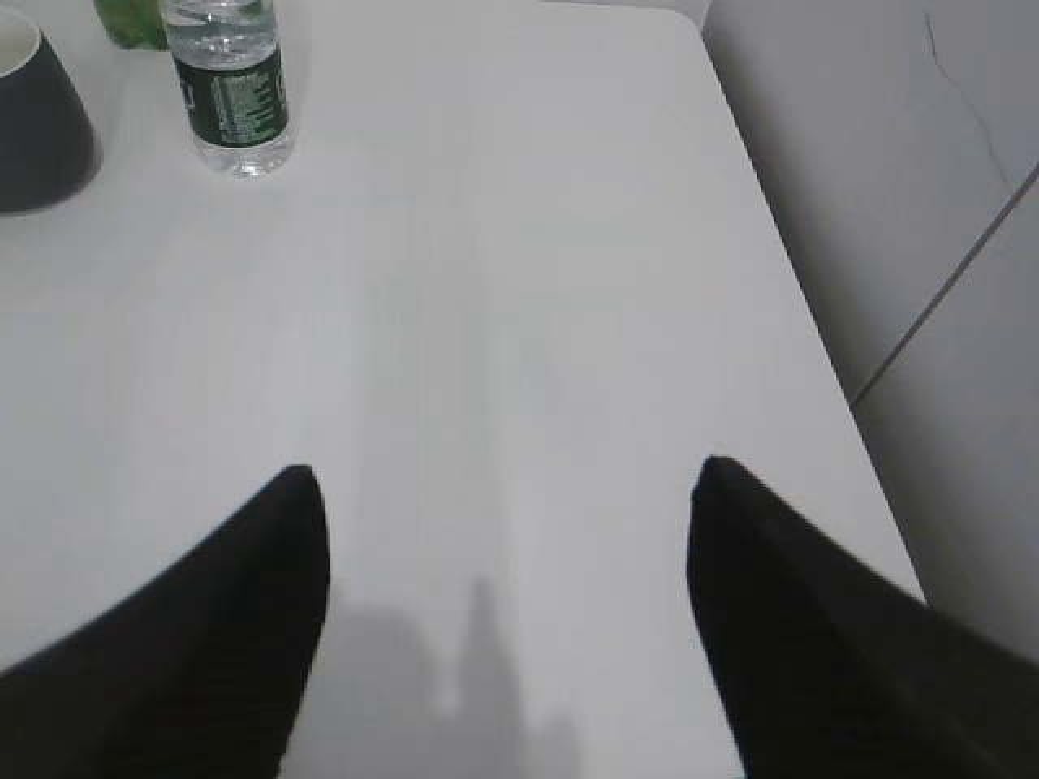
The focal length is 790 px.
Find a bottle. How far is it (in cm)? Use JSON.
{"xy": [224, 49], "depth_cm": 41.5}
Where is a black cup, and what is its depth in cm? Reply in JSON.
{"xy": [49, 142], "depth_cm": 42.5}
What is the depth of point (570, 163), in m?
0.52
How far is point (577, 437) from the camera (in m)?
0.39
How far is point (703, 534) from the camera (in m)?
0.11
